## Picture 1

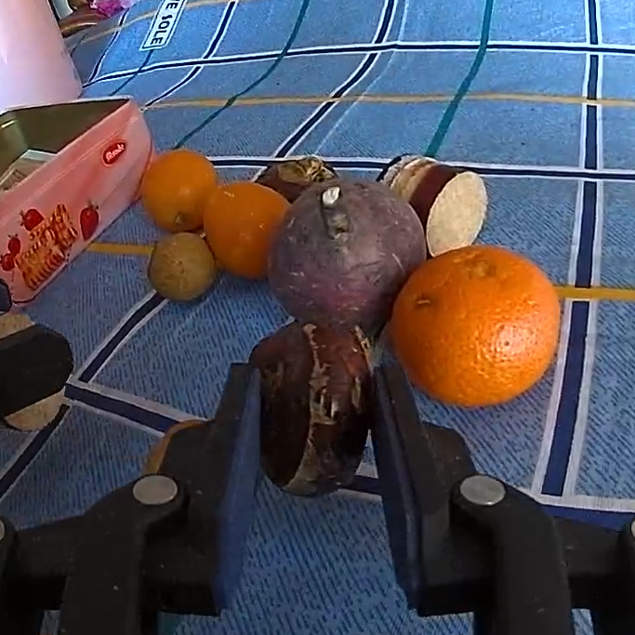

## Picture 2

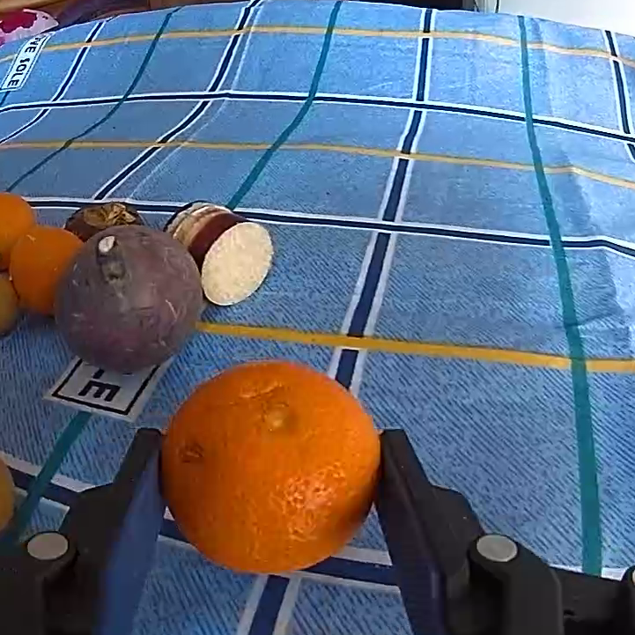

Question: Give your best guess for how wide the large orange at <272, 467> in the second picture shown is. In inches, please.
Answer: 1.7 in

